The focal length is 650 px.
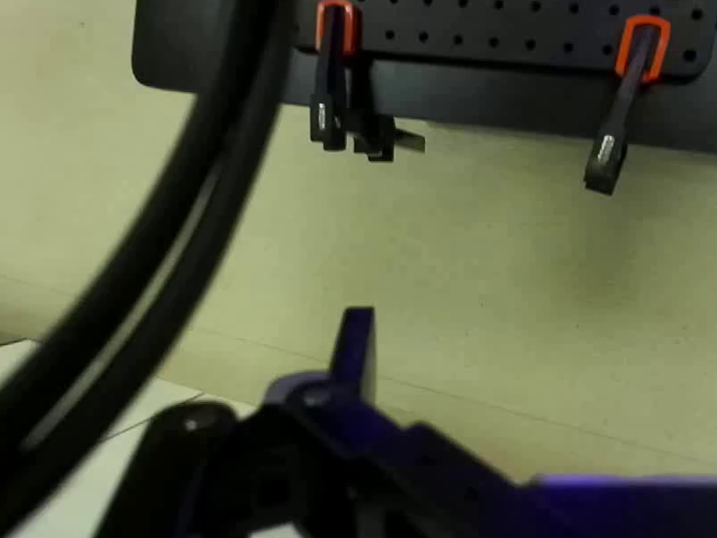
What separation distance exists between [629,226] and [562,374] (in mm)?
290

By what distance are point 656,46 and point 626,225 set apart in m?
0.753

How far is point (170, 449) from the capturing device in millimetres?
105

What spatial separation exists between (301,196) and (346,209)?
0.096 meters

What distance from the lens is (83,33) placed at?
1.384m

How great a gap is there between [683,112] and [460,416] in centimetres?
91.8

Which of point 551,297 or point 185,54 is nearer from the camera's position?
point 185,54

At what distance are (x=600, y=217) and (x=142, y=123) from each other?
35.85 inches

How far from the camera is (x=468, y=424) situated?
1233 mm

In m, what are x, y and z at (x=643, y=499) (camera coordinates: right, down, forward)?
(0.041, 0.033, 0.090)

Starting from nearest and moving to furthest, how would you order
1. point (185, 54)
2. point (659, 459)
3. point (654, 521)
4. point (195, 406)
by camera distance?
point (654, 521)
point (195, 406)
point (185, 54)
point (659, 459)

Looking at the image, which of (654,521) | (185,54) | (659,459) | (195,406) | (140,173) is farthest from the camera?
(140,173)

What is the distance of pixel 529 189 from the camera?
113.2 cm

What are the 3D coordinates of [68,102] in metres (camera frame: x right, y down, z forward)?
(-0.593, -0.345, 1.419)

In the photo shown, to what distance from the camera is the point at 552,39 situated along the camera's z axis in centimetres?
41.0

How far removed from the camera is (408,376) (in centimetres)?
126.7

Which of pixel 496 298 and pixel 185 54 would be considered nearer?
pixel 185 54

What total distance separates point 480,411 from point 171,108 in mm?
842

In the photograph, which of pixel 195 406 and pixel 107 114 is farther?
pixel 107 114

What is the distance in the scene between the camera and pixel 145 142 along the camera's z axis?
4.485 feet

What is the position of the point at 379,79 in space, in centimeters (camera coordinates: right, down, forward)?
(1.5, -13.6, 47.0)

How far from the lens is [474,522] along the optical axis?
0.079 meters

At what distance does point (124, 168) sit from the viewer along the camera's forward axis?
4.581 feet
